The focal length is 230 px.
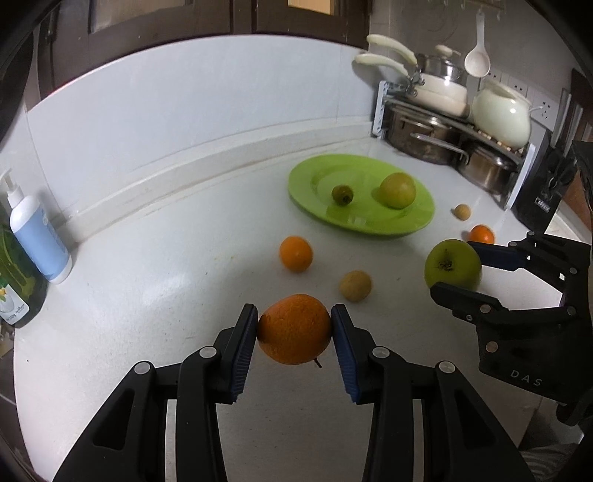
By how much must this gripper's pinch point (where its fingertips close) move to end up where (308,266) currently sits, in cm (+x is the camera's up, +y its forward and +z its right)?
(2.1, 9.1, 1.4)

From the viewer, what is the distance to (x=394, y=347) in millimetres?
169

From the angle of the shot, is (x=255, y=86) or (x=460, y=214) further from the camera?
(x=255, y=86)

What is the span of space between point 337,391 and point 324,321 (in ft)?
0.271

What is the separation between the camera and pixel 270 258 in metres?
0.240

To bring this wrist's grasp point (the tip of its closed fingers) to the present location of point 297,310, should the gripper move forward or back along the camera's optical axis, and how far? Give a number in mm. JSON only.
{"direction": "back", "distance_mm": 22}

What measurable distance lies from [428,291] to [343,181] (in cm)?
21.9

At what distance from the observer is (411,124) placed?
415 mm

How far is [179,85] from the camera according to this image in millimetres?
243

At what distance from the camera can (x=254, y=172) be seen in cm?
38.0

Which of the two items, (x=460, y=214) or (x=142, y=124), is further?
(x=460, y=214)

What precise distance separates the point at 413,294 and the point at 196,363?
20.8 centimetres

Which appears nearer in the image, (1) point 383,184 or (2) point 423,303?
(2) point 423,303

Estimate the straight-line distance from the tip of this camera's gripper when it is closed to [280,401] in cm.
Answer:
7.6

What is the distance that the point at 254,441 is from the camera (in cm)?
11.8

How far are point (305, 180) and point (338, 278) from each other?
171mm

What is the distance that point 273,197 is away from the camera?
32.1 cm

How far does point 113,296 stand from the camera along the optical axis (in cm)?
19.5

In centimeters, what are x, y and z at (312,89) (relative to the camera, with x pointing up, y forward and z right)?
(33.5, 38.4, 4.0)

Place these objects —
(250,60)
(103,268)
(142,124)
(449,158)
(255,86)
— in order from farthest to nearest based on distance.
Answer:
(449,158), (255,86), (250,60), (142,124), (103,268)

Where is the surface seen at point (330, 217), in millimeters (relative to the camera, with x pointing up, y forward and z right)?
(40, 259, 43)

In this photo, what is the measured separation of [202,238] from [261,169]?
0.188 meters

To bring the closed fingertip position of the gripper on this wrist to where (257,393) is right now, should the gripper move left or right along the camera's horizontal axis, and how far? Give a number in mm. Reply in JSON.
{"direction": "left", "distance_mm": 27}

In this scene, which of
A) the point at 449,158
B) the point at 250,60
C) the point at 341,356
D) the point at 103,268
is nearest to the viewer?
the point at 341,356

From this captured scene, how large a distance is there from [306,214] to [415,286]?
16.2cm

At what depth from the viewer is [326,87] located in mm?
397

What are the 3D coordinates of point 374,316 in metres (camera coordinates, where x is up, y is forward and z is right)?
(-0.059, 0.191, 0.073)
